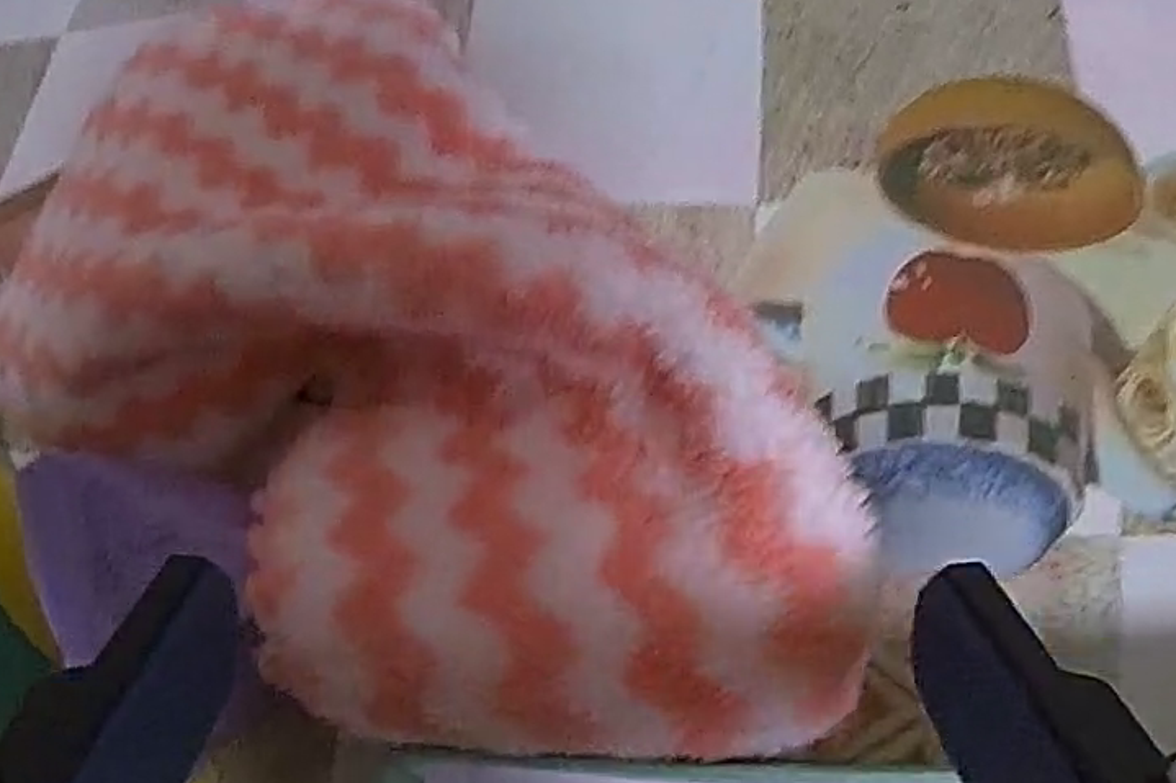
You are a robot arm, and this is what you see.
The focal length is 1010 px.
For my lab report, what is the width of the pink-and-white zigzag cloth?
approx. 7.4 cm
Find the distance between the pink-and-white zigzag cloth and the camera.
approx. 12.4 cm
